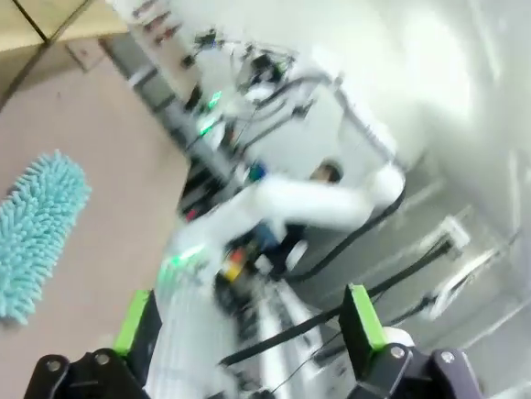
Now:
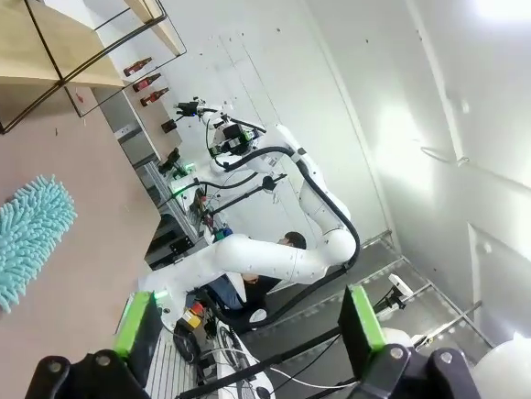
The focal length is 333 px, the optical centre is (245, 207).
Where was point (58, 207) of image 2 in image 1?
[67, 187]
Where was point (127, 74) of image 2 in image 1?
[137, 16]
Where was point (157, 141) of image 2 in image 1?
[177, 80]
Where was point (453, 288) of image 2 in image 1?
[492, 215]
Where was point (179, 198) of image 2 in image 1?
[207, 138]
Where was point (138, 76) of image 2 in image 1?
[149, 16]
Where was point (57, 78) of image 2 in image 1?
[40, 41]
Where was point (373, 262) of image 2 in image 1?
[415, 185]
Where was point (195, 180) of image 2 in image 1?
[221, 116]
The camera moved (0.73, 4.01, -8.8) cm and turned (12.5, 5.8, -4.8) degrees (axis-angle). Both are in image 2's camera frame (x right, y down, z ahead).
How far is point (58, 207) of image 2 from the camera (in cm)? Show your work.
In image 1: (67, 187)
Lens distortion: too large to triangulate
Depth by eye ≈ 51.5 cm
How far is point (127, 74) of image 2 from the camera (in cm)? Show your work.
In image 1: (137, 16)
Lens distortion: too large to triangulate
Depth by eye ≈ 204.8 cm
